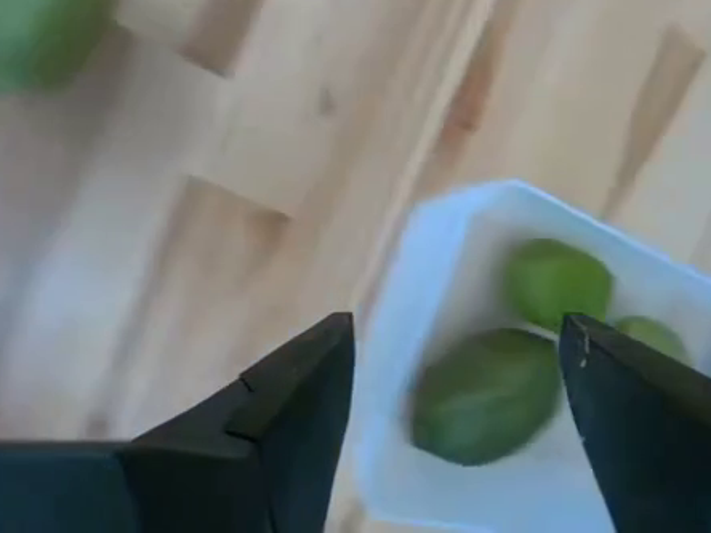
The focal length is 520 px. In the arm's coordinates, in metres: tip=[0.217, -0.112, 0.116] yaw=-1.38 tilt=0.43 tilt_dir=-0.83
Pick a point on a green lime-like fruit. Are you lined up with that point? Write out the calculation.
Green lime-like fruit: pixel (558, 279)
Spot straight below the gripper: (333, 257)
Error right in the image ~ 0.089 m
Error up in the image ~ -0.008 m
Image right, in the arm's axes = (cos(yaw), sin(yaw)) = (cos(-1.38), sin(-1.38)) = (0.190, -0.982)
Image up, in the arm's axes = (-sin(yaw), cos(yaw)) = (0.982, 0.190)
Move = error right * image right + error up * image up = 0.089 * (0.190, -0.982) + (-0.008) * (0.982, 0.190) = (0.009, -0.089) m
Target = tip + move = (0.217, -0.112) + (0.009, -0.089) = (0.226, -0.201) m
Distance to move = sqrt(0.009**2 + (-0.089)**2) = 0.089 m
Lined up (within 0.02 m)? 0.089 >= 0.02, so no
